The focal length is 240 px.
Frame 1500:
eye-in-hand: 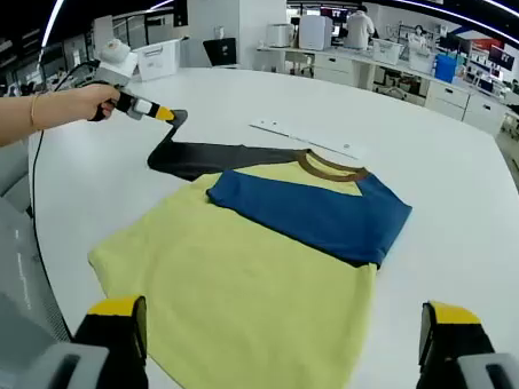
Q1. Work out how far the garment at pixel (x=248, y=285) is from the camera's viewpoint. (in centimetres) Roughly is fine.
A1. 26cm

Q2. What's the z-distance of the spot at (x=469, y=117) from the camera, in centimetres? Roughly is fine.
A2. 145cm

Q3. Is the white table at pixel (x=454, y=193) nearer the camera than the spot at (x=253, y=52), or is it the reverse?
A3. the white table at pixel (x=454, y=193)

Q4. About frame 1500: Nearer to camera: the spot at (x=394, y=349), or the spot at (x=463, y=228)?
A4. the spot at (x=394, y=349)

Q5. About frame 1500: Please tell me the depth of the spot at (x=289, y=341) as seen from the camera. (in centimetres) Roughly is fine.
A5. 21cm

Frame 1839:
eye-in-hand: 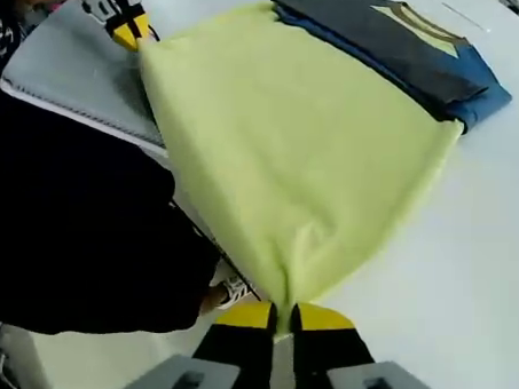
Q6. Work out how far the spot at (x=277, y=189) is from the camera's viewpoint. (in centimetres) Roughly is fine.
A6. 15cm

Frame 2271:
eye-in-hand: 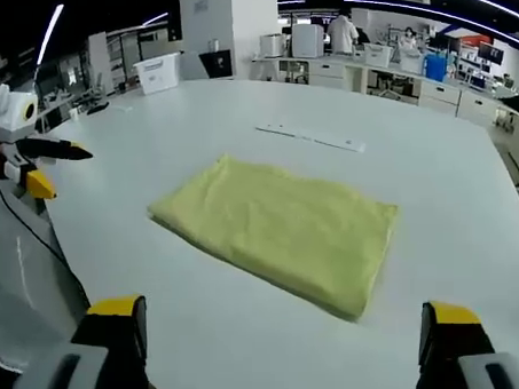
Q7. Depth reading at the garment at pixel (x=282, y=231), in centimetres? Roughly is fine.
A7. 34cm

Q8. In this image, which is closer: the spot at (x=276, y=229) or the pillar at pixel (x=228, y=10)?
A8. the spot at (x=276, y=229)

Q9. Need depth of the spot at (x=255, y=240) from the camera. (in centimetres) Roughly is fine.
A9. 33cm

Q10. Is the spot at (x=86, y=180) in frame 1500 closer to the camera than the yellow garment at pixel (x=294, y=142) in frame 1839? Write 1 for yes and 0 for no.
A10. 0

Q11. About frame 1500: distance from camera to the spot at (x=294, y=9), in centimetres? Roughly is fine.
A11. 501cm

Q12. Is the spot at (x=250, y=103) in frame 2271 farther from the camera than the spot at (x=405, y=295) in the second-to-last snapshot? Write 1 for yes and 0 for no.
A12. 1

